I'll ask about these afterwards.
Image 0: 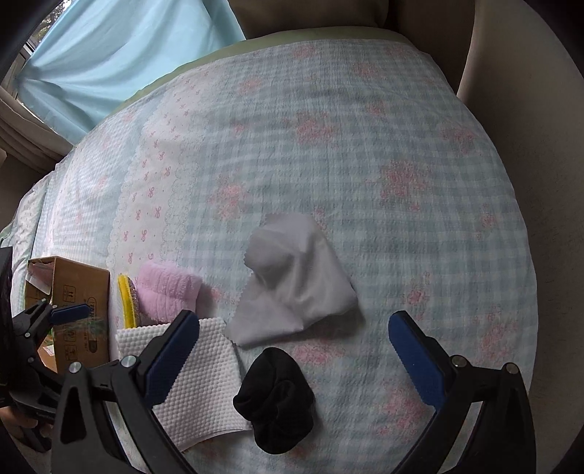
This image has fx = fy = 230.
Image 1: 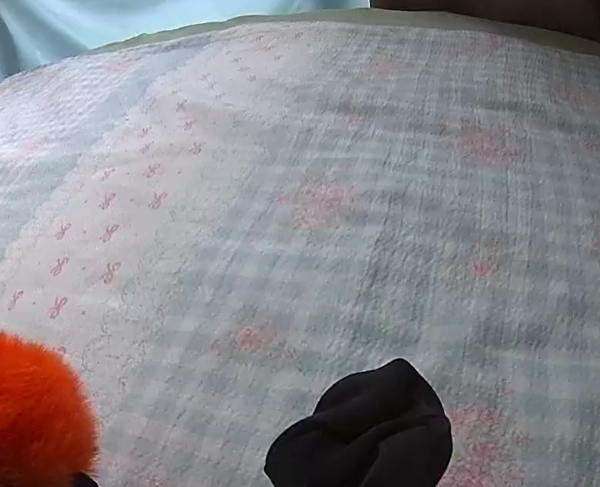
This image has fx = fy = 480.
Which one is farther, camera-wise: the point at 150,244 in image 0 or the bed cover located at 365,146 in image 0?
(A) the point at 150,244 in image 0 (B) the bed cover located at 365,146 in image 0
(A)
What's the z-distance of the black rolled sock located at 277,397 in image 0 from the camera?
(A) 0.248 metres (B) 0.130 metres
(B)
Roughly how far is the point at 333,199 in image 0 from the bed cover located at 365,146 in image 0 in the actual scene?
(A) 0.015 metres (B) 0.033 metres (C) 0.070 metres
(C)
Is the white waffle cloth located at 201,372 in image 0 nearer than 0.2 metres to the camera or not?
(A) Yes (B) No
(A)
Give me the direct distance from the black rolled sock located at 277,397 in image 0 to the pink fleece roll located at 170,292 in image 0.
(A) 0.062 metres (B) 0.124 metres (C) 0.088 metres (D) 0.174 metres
(B)
